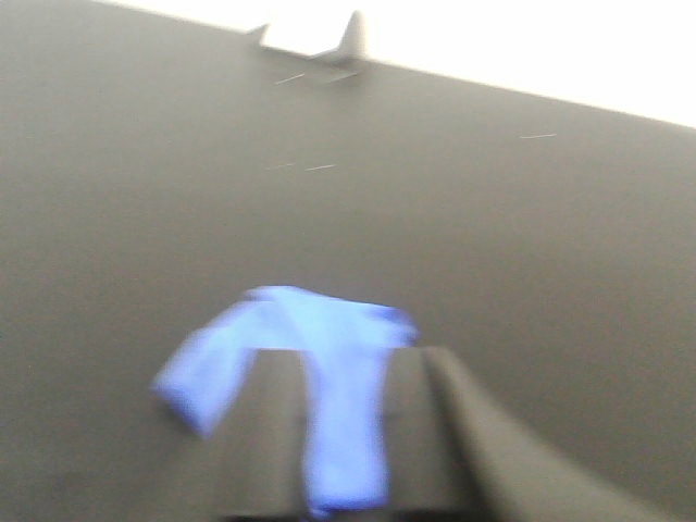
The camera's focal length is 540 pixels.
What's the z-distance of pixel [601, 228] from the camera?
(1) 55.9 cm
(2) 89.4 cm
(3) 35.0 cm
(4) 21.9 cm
1
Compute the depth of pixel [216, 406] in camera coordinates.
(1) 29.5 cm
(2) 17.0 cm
1
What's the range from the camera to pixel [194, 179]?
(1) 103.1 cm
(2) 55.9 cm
2
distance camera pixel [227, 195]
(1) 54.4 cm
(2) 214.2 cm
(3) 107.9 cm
1
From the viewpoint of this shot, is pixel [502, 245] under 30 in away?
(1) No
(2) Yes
2
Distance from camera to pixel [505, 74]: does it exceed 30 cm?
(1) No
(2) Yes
2
